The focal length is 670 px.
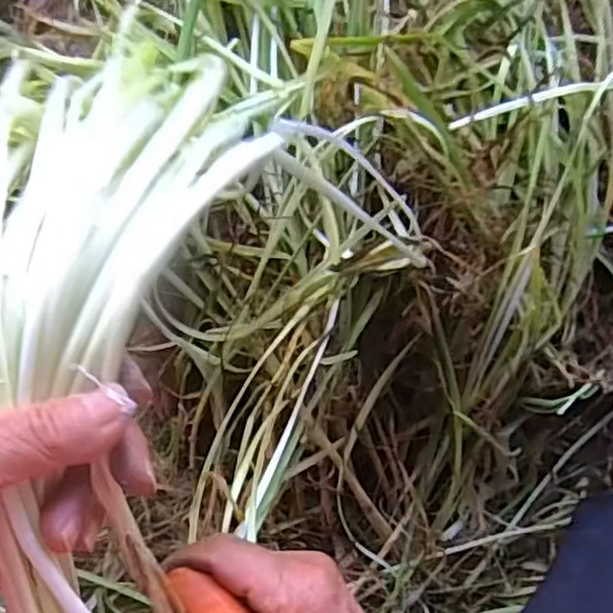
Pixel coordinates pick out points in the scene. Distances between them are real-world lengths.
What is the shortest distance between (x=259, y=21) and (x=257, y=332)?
18.2 cm

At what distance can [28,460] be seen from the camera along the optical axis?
175 millimetres

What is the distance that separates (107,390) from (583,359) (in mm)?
425

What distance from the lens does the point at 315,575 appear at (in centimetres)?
22.8

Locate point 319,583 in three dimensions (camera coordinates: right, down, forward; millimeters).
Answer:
(5, 99, 226)

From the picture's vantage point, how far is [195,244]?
1.407ft

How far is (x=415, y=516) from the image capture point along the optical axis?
486 mm

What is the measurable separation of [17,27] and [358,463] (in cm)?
38.6

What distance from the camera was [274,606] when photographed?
222 mm

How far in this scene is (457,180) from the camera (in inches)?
16.59

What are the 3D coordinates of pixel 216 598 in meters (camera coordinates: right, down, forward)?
(-0.033, 0.107, 0.227)

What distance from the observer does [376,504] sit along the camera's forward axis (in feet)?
1.606

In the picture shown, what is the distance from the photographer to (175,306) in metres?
0.444

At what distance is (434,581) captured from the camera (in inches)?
21.08

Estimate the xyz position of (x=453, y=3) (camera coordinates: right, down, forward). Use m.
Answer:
(0.084, -0.176, 0.467)

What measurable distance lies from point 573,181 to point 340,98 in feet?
0.502

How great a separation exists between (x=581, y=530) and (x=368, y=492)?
17.2cm
